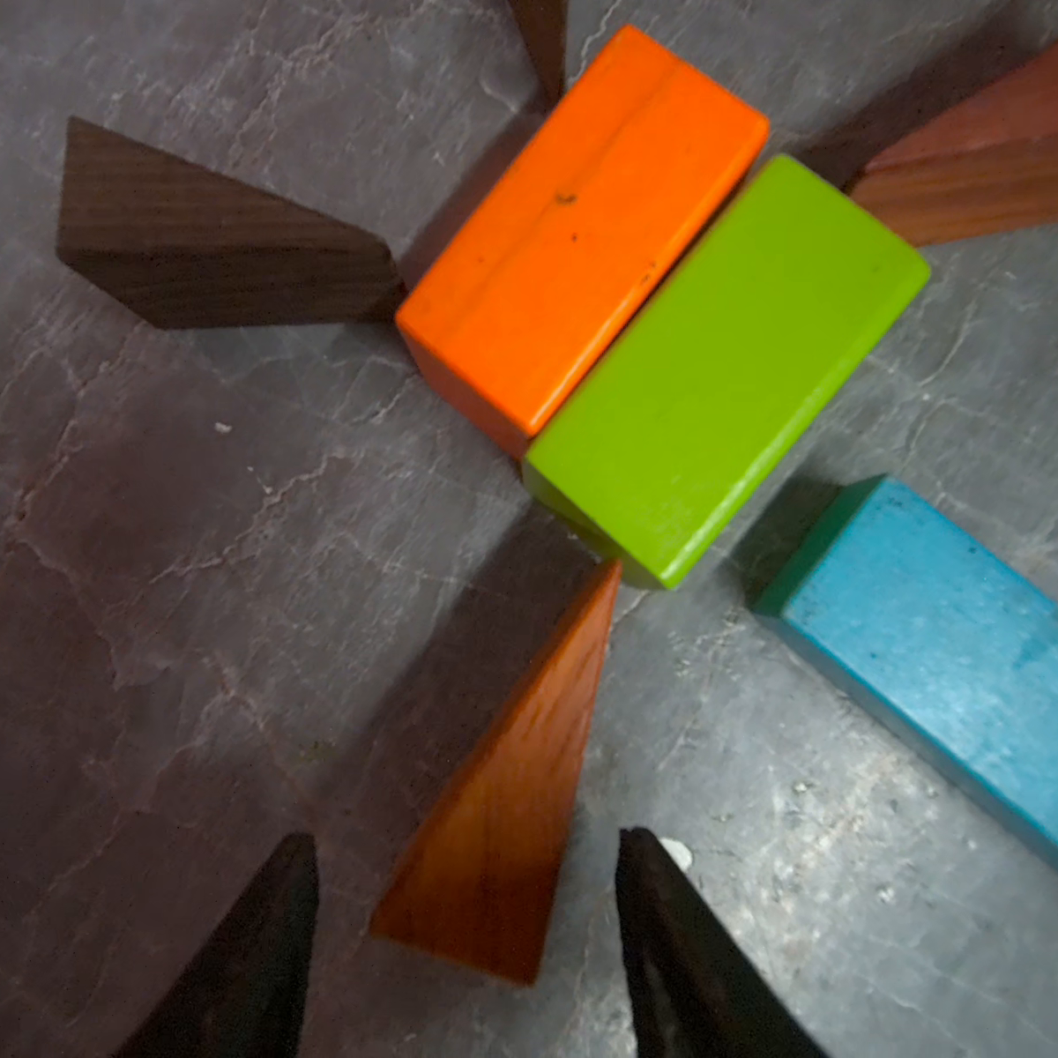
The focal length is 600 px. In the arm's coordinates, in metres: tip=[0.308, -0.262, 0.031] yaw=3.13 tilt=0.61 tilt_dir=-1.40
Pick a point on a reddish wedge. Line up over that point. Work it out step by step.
Reddish wedge: pixel (498, 787)
Where the gripper would land: (467, 861)
Offset right in the picture: about 0.005 m
Offset up in the picture: about 0.013 m
Picture right, in the arm's axes = (cos(yaw), sin(yaw)) = (cos(3.13), sin(3.13)) = (-1.000, 0.012)
Picture up, in the arm's axes = (-sin(yaw), cos(yaw)) = (-0.012, -1.000)
Move = offset right * picture right + offset up * picture up = 0.005 * (-1.000, 0.012) + 0.013 * (-0.012, -1.000) = (-0.005, -0.013) m
New position = tip + move = (0.308, -0.262) + (-0.005, -0.013) = (0.303, -0.275) m
Distance to move = sqrt((-0.005)^2 + (-0.013)^2) = 0.014 m
Lined up before moving (within 0.02 m)? 0.014 < 0.02, so yes
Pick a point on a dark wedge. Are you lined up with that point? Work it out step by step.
Dark wedge: pixel (214, 248)
Where the gripper would land: (467, 861)
Offset right in the picture: about -0.043 m
Offset up in the picture: about 0.095 m
Picture right, in the arm's axes = (cos(yaw), sin(yaw)) = (cos(3.13), sin(3.13)) = (-1.000, 0.012)
Picture up, in the arm's axes = (-sin(yaw), cos(yaw)) = (-0.012, -1.000)
Move = offset right * picture right + offset up * picture up = -0.043 * (-1.000, 0.012) + 0.095 * (-0.012, -1.000) = (0.042, -0.096) m
New position = tip + move = (0.308, -0.262) + (0.042, -0.096) = (0.350, -0.358) m
Distance to move = sqrt(0.042^2 + (-0.096)^2) = 0.105 m
Lined up (within 0.02 m)? 0.105 >= 0.02, so no
